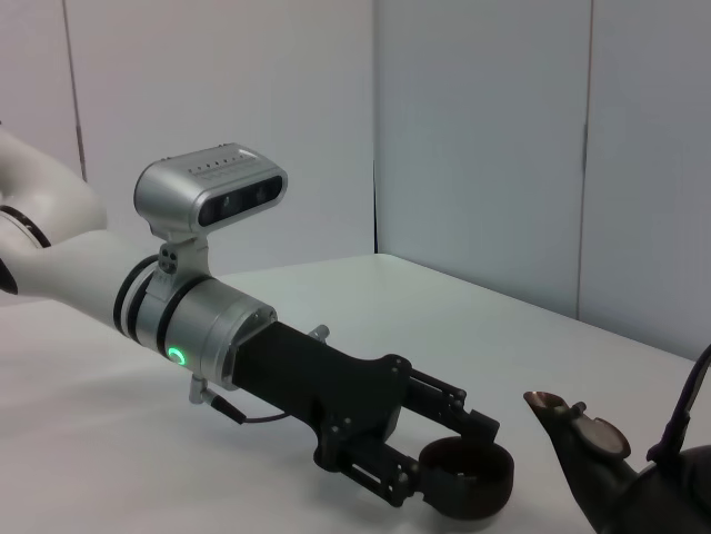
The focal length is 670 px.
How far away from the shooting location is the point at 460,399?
388 millimetres

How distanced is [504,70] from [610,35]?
14.1 centimetres

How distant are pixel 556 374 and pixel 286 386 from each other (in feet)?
0.937

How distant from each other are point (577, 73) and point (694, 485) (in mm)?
508

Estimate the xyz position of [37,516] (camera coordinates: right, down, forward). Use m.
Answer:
(-0.183, 0.139, 0.382)

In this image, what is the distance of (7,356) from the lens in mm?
627

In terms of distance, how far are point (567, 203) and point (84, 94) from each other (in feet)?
1.813

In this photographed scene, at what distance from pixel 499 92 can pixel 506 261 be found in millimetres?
195

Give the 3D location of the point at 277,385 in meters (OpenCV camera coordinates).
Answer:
(-0.048, 0.065, 0.373)

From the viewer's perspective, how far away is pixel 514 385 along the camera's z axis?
1.801 ft

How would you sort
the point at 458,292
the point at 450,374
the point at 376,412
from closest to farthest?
the point at 376,412, the point at 450,374, the point at 458,292

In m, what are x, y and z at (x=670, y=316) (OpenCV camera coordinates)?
(0.283, 0.044, 0.626)

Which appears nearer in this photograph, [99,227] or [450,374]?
[99,227]

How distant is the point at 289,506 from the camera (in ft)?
1.271

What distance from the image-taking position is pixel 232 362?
38.8cm

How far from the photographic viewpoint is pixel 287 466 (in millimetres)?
430

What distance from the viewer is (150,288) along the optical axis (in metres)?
0.405

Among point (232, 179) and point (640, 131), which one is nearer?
point (232, 179)

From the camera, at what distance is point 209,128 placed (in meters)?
0.857

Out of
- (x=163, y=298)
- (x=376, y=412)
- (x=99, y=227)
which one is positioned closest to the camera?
(x=376, y=412)

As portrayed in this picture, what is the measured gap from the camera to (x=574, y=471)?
0.292 meters

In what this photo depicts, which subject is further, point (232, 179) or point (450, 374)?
point (450, 374)

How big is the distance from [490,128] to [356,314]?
0.268m
